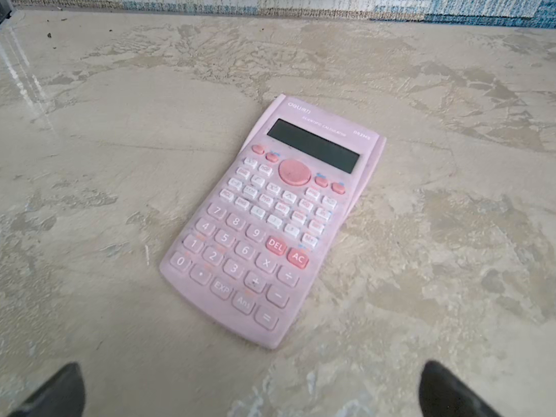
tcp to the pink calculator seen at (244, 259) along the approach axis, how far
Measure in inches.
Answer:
3.2 in
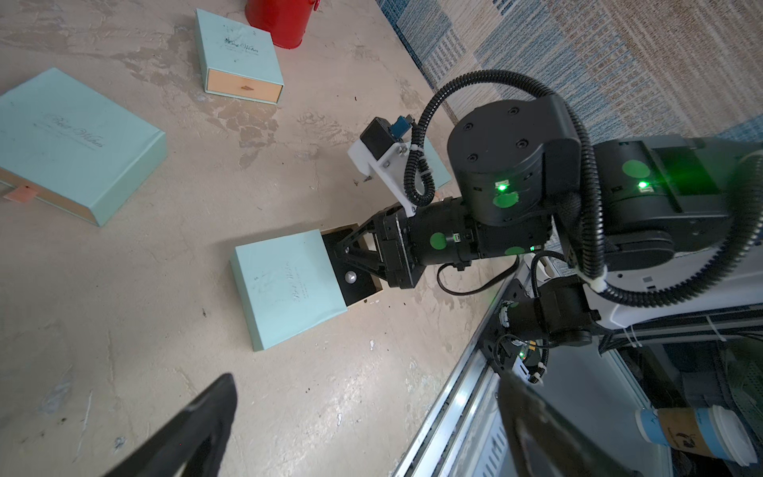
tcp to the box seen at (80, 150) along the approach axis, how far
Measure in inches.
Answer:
5.8 in
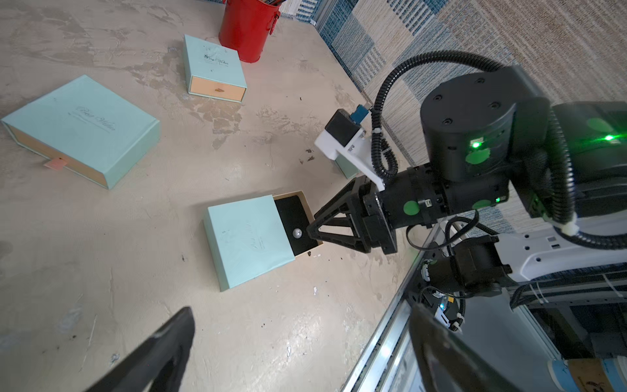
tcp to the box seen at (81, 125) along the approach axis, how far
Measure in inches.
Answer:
6.5 in
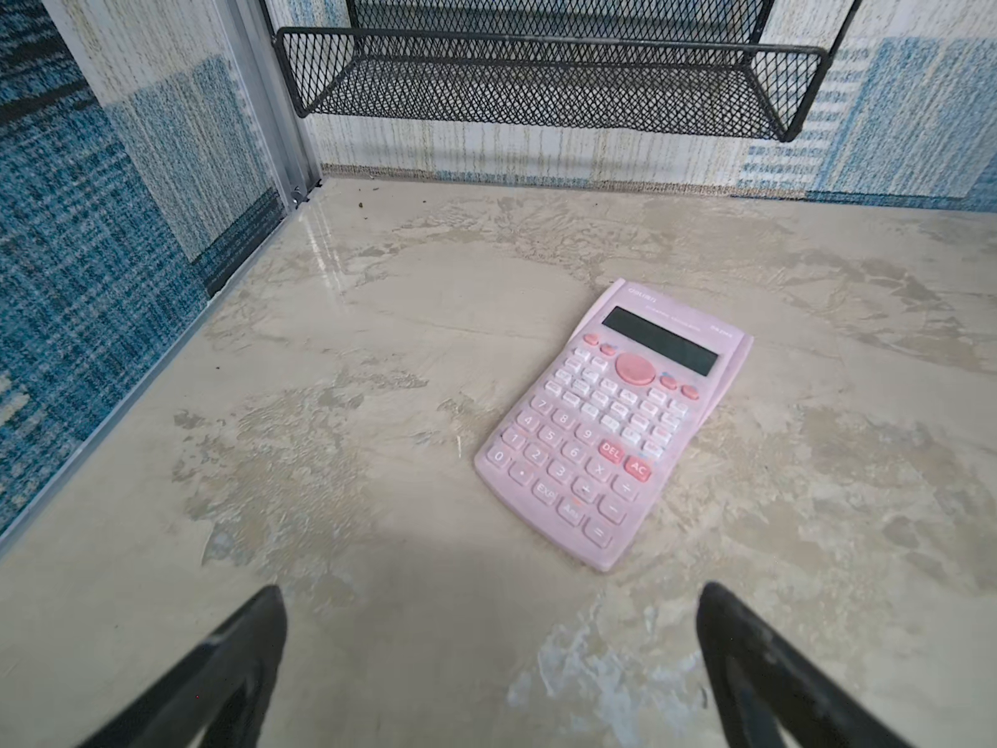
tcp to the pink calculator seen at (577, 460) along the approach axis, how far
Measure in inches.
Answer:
3.4 in
